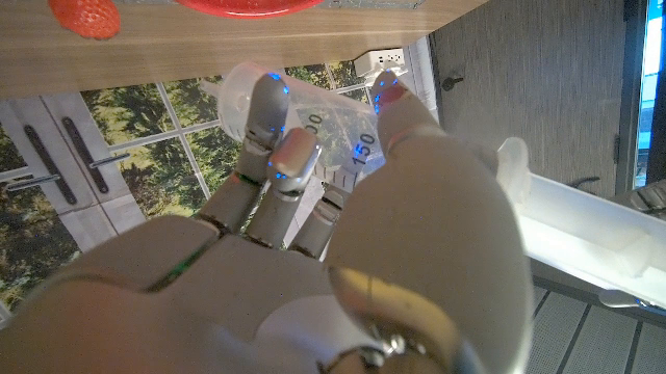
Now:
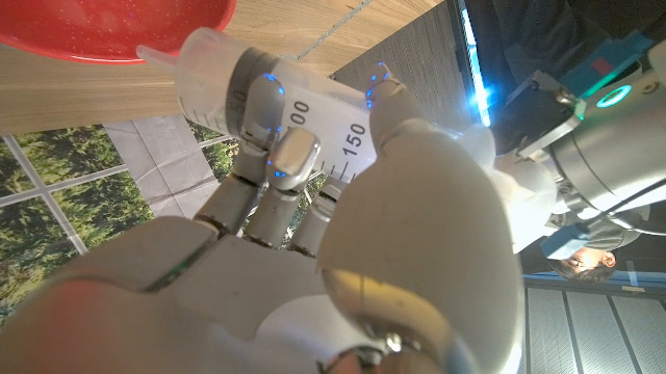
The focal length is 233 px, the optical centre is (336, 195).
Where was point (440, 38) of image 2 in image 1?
out of view
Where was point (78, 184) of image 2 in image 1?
[202, 129]
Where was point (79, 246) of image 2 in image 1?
[201, 183]
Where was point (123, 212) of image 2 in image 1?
[232, 158]
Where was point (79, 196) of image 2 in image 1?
[203, 140]
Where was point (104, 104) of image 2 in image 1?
[226, 57]
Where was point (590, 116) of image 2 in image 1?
out of view
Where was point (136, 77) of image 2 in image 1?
[255, 30]
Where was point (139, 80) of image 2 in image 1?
[257, 33]
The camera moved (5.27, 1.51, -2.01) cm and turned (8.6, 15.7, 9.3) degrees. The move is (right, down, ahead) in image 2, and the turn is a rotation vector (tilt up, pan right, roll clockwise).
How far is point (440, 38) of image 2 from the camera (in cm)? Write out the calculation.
Match in image 1: out of view, so can't triangulate
Depth by eye ~ 162.0 cm
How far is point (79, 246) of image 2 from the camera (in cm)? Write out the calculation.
Match in image 1: (201, 183)
Lens distortion: small
With the camera's turn undone = (201, 183) rotated by (-8.6, -15.7, -9.3) degrees = (97, 253)
Parallax in x = 97 - 79 = 18 px
Pixels from centre = 97 - 336 = -239 px
Depth = (focal length * move right - pixels from centre * move ahead) / parallax = (233 * 5.27 - (-239) * (-2.01)) / 18 = (1227.91 - 480.39) / 18 = 747.52 / 18 = 41.5 cm
